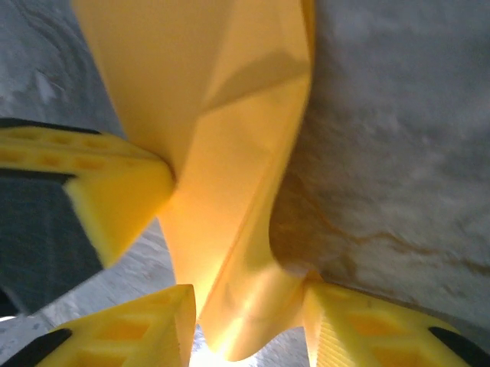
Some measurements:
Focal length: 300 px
the paper at (221, 153) L-R distance from jaws	1 cm to the left.
EE vertical move in image to aim at the paper at (221, 153)	Up.
